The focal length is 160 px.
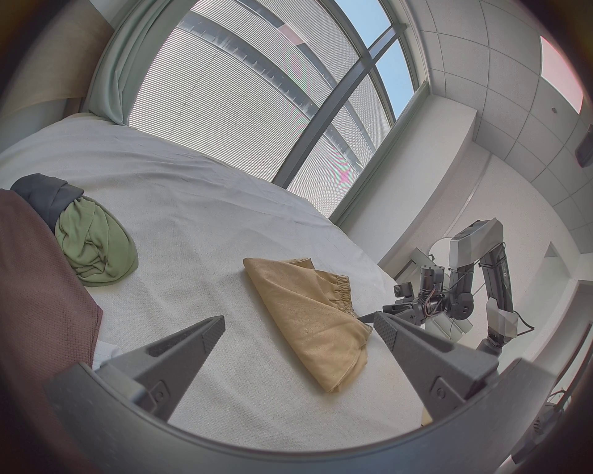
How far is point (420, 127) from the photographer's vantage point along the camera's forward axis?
155.6 cm

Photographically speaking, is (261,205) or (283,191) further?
(283,191)

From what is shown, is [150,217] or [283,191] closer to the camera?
[150,217]

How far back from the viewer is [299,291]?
0.936 feet

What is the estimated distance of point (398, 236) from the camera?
176.7 cm

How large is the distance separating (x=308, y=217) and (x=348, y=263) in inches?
16.61

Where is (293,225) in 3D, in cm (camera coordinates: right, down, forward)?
(-1.2, -5.0, 68.7)

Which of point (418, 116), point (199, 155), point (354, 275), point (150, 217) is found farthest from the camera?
point (418, 116)

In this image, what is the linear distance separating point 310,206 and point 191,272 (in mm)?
1361

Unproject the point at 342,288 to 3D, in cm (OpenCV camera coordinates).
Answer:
(11.1, 12.3, 36.5)

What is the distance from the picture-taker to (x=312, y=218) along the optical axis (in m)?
1.050

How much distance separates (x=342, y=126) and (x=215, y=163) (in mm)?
1286

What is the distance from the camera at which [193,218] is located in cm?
31.5

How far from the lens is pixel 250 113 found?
0.954m

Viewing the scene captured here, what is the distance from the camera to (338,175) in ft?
5.810

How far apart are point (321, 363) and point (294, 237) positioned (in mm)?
433

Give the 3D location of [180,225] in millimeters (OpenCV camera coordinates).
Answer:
(-226, -23, 271)

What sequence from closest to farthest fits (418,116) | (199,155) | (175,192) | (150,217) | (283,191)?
(150,217) < (175,192) < (199,155) < (283,191) < (418,116)

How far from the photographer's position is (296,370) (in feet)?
0.592

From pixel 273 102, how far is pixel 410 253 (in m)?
2.525

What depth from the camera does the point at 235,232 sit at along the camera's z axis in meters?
0.377

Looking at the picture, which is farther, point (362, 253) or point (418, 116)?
point (418, 116)

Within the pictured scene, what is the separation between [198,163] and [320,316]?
0.804m
